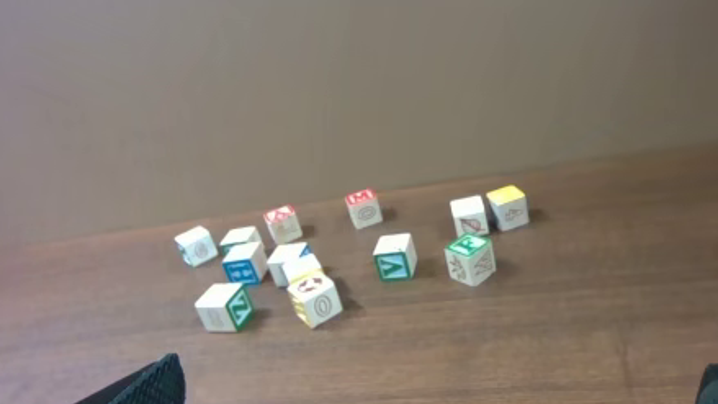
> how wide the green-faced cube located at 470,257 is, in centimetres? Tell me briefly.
roughly 4.1 cm
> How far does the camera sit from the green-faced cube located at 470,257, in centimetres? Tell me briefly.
42.9 cm or so.
